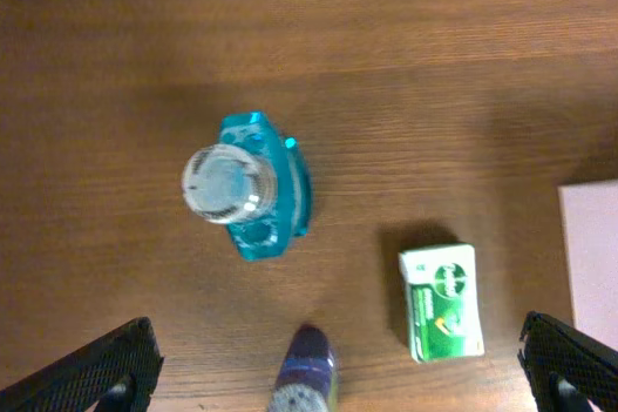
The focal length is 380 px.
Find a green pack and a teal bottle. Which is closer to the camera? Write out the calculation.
Green pack: at (443, 303), depth ≈ 29.4 cm
Teal bottle: at (251, 189), depth ≈ 14.6 cm
Compare the depths: 14.6 < 29.4
Closer: teal bottle
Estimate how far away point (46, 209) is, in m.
0.328
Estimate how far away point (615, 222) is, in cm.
25.2
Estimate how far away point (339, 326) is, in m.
0.325
